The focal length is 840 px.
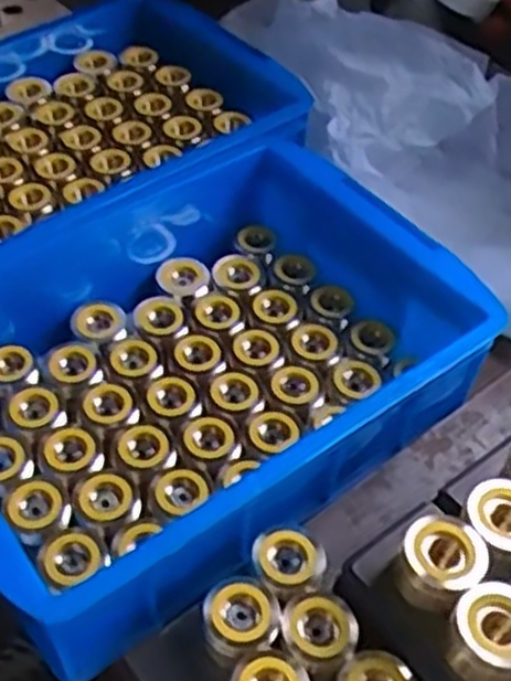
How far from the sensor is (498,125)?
725 mm

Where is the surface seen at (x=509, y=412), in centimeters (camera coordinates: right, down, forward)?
(17.3, 4.9, 59.3)

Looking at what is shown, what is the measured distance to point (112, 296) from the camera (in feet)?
2.099

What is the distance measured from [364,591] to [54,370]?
10.18 inches

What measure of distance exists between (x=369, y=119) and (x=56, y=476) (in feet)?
1.312

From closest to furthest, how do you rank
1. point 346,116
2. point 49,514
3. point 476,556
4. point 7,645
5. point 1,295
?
1. point 476,556
2. point 49,514
3. point 1,295
4. point 346,116
5. point 7,645

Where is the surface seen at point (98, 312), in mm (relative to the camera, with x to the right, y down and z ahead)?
(-113, -20, 597)

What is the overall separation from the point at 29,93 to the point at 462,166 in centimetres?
38.0

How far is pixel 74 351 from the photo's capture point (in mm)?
576

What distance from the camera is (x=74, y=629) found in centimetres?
40.7

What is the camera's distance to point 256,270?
2.117 feet

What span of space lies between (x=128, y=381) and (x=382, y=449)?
17.6 cm

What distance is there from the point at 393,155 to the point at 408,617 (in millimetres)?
398

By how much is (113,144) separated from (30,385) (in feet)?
0.765

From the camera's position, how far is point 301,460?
1.475ft

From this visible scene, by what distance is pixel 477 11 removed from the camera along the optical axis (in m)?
0.755

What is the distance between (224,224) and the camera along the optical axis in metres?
0.669

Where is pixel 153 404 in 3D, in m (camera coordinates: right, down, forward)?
(-0.068, 0.043, 0.555)

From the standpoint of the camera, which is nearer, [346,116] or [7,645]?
[346,116]

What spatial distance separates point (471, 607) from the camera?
412mm

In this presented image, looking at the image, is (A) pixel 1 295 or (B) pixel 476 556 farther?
(A) pixel 1 295

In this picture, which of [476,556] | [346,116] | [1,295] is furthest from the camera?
[346,116]

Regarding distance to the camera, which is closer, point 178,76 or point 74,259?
point 74,259
